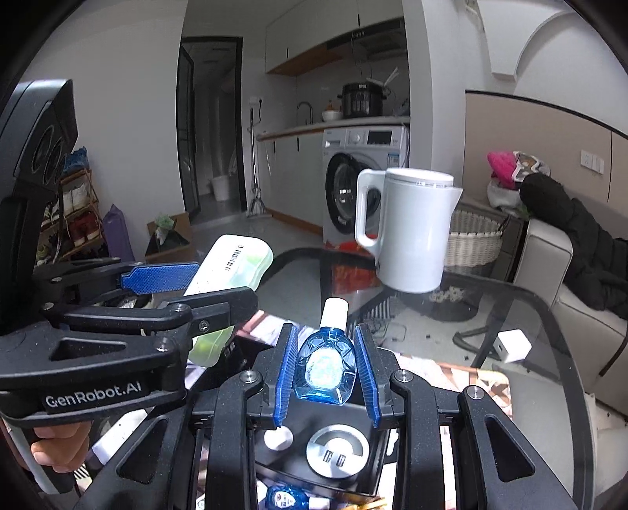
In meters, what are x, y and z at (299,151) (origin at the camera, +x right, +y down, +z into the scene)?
(-0.209, -0.986, 1.785)

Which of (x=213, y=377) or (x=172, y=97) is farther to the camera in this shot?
(x=172, y=97)

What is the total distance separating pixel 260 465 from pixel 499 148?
1.707 meters

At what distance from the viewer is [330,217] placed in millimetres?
1571

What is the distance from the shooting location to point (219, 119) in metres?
2.923

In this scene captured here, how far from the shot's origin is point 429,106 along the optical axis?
86.2 centimetres

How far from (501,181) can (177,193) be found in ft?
6.631

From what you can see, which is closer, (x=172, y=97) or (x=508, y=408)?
(x=508, y=408)

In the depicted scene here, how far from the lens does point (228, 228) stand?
87.32 inches

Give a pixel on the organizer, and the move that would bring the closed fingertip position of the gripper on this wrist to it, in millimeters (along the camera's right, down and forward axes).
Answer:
(353, 467), offset (24, 138, 32)

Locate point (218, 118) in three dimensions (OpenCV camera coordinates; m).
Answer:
(-1.660, -2.381, 2.897)

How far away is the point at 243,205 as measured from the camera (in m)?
2.462

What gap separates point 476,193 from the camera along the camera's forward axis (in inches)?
50.52

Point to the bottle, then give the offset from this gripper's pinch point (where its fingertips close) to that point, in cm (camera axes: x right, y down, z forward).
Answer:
(326, 369), offset (-0.1, 0.9, -2.3)

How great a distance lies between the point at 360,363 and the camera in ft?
0.323

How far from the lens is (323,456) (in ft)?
0.566

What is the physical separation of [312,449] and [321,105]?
8.472ft

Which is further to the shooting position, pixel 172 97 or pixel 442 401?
pixel 172 97

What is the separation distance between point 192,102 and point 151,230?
6.376 feet
